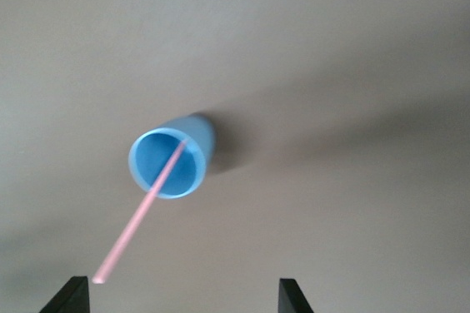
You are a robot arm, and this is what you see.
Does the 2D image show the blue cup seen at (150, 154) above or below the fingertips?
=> above
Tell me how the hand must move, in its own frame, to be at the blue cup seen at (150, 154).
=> left 5.4 cm; up 5.1 cm; forward 21.7 cm
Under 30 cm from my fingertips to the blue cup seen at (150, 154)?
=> yep
